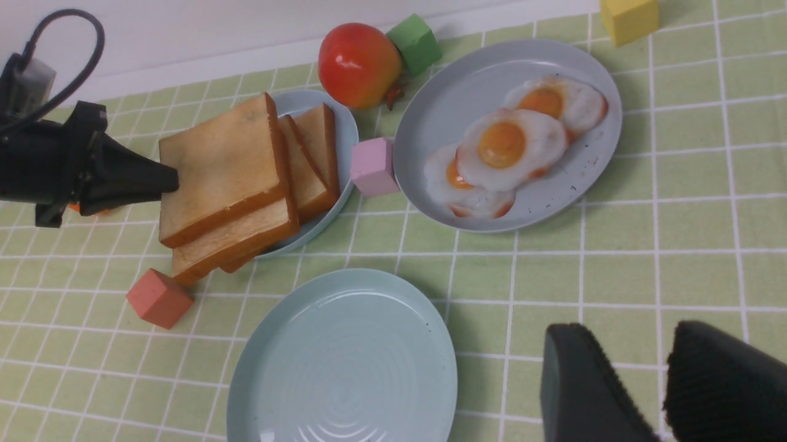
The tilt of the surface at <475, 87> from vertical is 86 deg.
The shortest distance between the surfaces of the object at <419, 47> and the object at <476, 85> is 0.034 m.
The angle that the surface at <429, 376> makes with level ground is 7 deg.
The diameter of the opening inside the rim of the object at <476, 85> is 0.172 m.
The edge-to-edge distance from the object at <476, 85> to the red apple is 0.020 m.
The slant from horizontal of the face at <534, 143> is 10 deg.
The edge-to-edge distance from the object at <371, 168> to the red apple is 0.045 m.
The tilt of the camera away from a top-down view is 37 deg.
